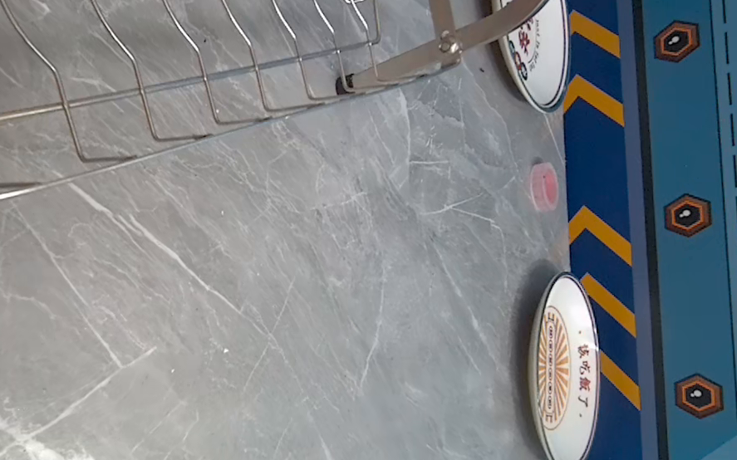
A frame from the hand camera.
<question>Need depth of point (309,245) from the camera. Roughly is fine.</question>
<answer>36cm</answer>
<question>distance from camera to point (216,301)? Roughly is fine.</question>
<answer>29cm</answer>
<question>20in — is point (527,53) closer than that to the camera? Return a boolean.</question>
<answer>False</answer>
